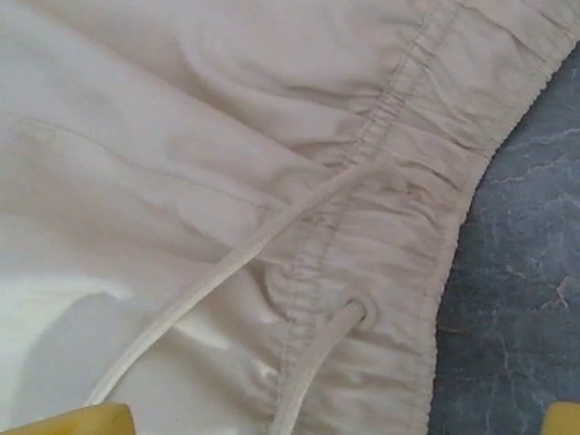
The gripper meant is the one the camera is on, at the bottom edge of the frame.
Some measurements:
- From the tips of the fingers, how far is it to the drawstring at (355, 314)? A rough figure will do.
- 9 centimetres
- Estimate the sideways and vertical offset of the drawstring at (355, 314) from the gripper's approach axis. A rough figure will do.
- right: 1 centimetre and down: 4 centimetres
